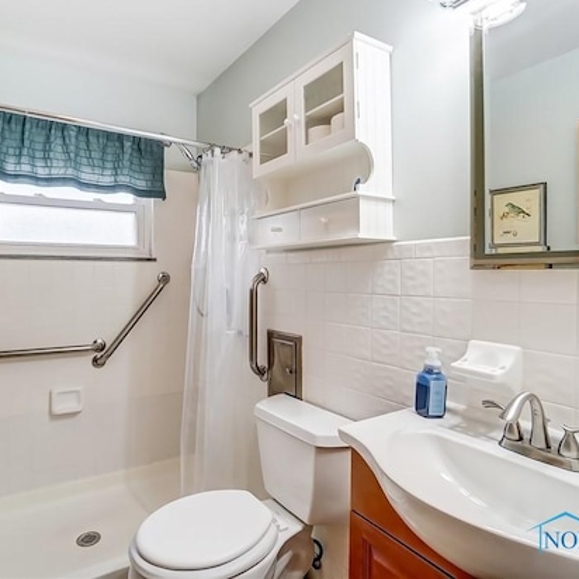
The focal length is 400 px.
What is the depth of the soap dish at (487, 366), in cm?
93.6
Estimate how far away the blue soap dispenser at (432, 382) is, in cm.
103.0
